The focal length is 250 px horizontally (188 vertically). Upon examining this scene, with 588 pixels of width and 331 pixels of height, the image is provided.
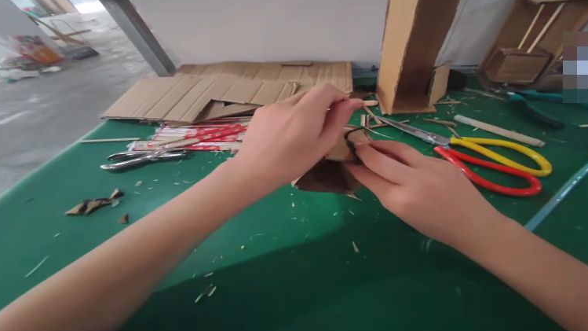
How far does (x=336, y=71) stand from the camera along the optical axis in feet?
1.569

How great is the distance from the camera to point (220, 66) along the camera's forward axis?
22.16 inches

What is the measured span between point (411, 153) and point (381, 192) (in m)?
0.049

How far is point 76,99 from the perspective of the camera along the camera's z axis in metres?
2.101

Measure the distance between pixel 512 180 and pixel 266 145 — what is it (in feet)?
0.993

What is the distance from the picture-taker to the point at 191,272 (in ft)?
0.964

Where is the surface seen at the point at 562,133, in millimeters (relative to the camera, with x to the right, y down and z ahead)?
(398, -57, 322)

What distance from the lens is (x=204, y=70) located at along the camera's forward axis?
0.559 meters

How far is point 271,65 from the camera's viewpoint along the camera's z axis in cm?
53.4

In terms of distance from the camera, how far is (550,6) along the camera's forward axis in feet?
0.906

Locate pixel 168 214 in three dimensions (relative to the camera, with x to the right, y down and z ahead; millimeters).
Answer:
(-92, 45, 210)

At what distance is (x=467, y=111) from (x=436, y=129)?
0.092 m

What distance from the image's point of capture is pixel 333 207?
313mm

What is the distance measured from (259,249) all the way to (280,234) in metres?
0.027

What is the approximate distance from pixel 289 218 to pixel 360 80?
0.388m

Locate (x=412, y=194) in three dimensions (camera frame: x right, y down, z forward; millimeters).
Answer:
(90, 28, 188)

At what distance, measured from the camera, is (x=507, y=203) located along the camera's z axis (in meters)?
0.276
